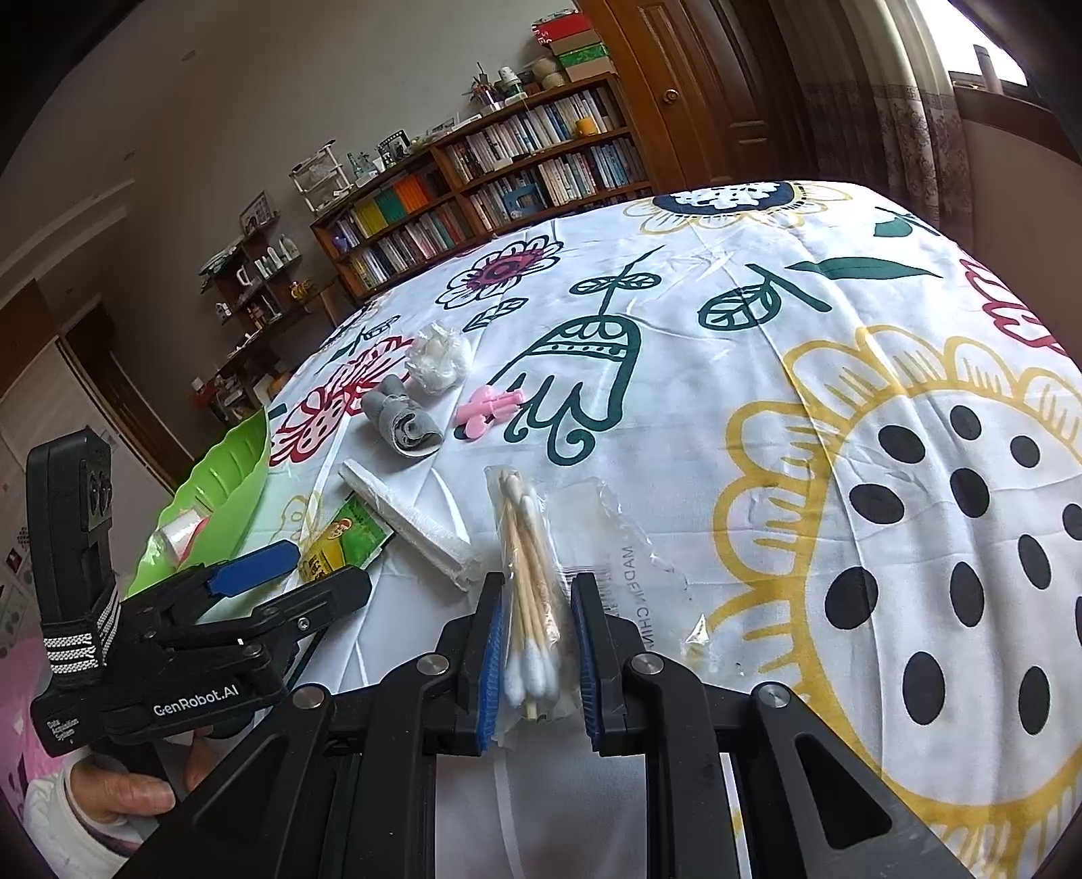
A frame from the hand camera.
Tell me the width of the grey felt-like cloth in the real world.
2.6 centimeters
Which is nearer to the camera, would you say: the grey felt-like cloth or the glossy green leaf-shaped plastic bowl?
The grey felt-like cloth
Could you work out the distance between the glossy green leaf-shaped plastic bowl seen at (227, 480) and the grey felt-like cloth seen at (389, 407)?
24.6 centimeters
